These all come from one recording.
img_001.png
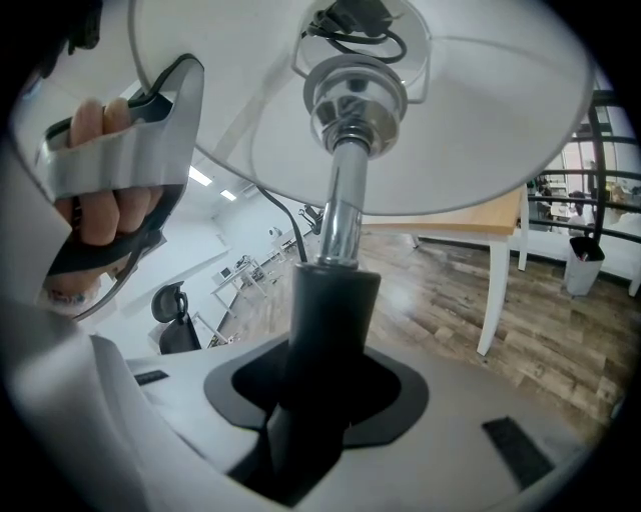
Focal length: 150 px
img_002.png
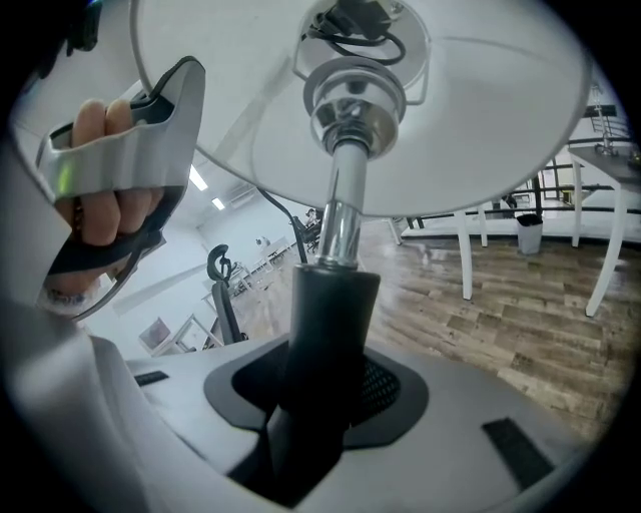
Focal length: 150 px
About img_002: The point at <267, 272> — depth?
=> Roughly 4.92 m.
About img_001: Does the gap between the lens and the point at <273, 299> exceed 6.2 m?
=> No.
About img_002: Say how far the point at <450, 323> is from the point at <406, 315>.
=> They're about 0.34 m apart.
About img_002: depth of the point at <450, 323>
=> About 0.79 m.
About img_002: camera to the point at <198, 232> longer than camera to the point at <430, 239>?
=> Yes.
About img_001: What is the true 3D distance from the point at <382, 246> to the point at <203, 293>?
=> roughly 4.03 m
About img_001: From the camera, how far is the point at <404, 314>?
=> It's roughly 1.05 m from the lens.
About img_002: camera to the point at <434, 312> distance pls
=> Around 0.94 m.
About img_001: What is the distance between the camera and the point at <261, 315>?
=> Looks like 2.43 m.
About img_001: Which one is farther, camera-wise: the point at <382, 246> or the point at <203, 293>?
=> Looks like the point at <203, 293>.
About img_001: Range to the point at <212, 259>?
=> About 4.34 m from the camera.
